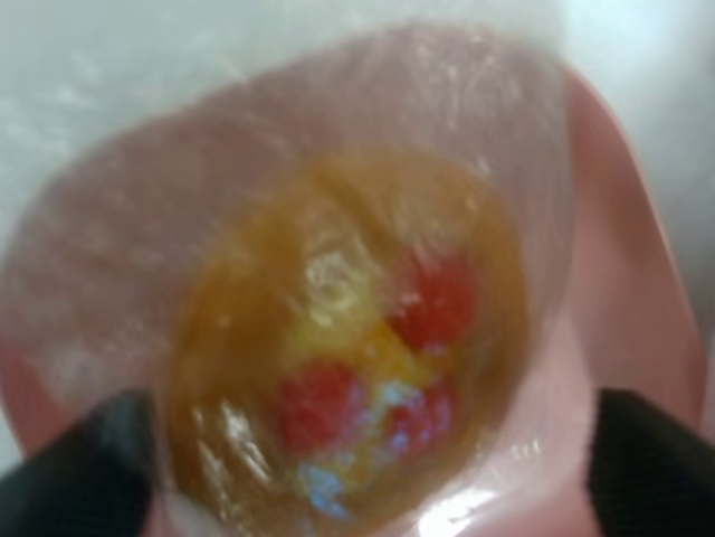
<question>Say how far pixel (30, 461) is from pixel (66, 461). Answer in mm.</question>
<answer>5 mm</answer>
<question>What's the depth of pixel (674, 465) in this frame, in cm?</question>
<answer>10 cm</answer>
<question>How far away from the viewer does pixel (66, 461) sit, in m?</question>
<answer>0.09 m</answer>
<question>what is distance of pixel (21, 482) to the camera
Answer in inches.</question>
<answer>3 in</answer>
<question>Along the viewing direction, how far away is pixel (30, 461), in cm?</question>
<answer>9 cm</answer>
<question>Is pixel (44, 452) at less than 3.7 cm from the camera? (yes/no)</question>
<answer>no</answer>
